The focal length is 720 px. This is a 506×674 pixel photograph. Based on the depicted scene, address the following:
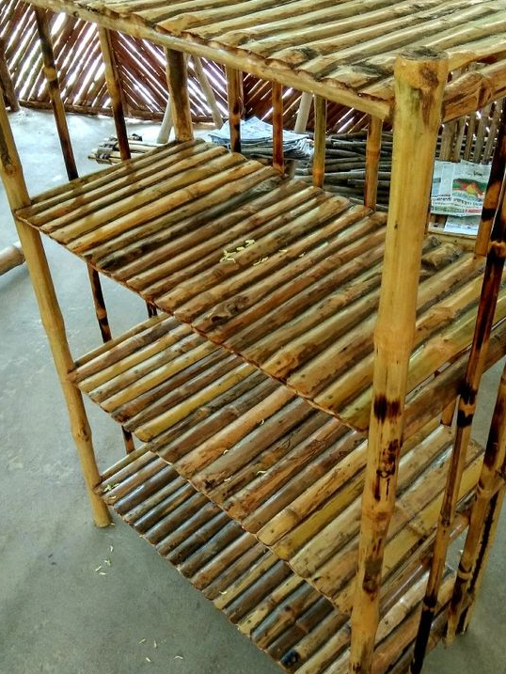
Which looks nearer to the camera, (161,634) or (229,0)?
(229,0)

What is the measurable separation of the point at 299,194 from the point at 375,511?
906 millimetres

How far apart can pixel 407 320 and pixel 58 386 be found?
2.54m

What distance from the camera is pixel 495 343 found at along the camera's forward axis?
1505mm

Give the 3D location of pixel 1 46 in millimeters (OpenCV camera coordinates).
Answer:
(-1896, -2193, 5471)

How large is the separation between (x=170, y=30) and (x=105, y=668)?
1.92 metres

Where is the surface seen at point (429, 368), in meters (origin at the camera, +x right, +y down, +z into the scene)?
(0.33, 0.06, 1.33)

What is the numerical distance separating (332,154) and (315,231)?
9.46ft

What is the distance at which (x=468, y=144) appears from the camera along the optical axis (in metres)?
3.70

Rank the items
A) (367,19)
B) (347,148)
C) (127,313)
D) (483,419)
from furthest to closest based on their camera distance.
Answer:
(347,148) > (127,313) > (483,419) > (367,19)

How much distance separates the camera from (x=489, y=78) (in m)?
1.03

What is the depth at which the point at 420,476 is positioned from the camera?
194cm

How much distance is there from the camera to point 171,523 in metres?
2.49

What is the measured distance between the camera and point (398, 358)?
114cm

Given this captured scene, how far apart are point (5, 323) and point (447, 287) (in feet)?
9.19

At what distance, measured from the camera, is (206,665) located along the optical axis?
2292 millimetres

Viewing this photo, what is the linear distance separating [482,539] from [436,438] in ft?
0.97

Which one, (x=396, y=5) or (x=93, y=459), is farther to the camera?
(x=93, y=459)

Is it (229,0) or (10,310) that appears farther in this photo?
(10,310)

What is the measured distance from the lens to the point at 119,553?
2630 millimetres

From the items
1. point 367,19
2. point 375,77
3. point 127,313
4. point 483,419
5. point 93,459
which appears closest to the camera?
point 375,77

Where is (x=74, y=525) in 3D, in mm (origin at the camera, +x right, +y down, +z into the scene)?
(-664, 706, 2733)

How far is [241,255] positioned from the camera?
1.71 metres
